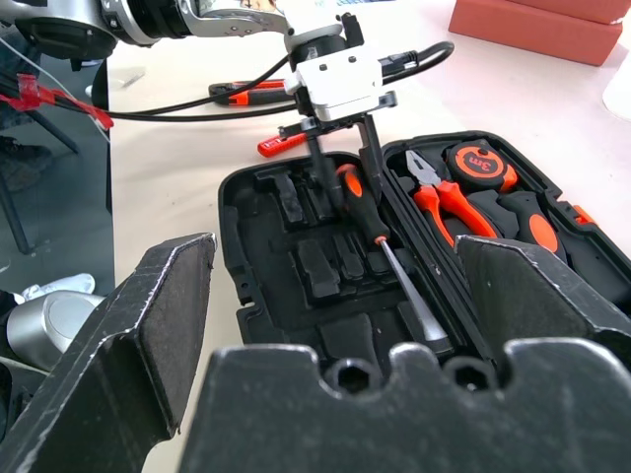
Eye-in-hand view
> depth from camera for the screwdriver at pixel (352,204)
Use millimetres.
318 millimetres
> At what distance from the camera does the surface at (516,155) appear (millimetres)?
366 millimetres
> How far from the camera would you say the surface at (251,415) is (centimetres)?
4.2 centimetres
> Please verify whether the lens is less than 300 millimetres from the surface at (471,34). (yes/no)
no
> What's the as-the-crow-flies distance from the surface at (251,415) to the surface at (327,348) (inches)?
8.3 inches
